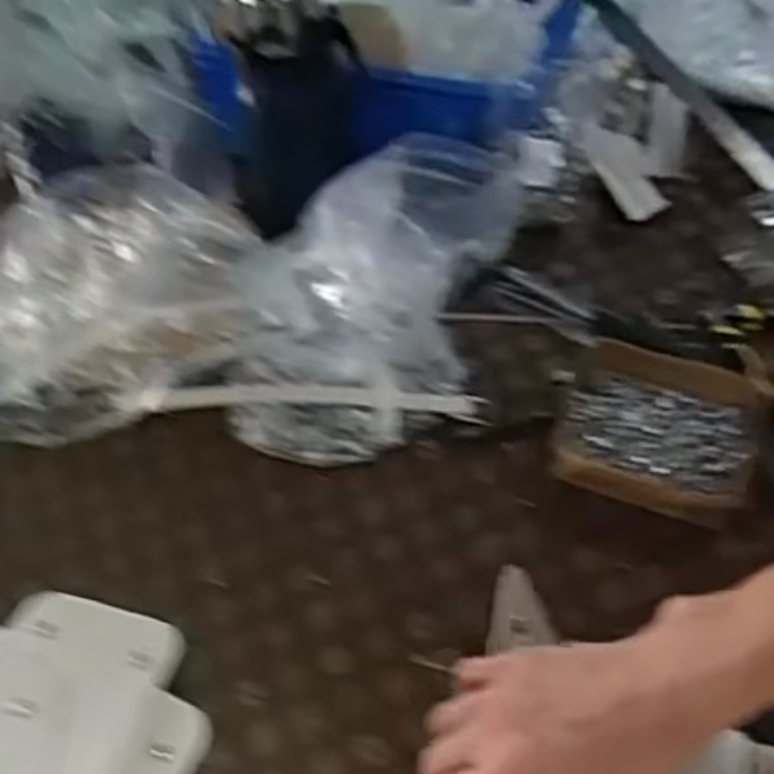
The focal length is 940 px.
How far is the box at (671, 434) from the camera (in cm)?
73.3
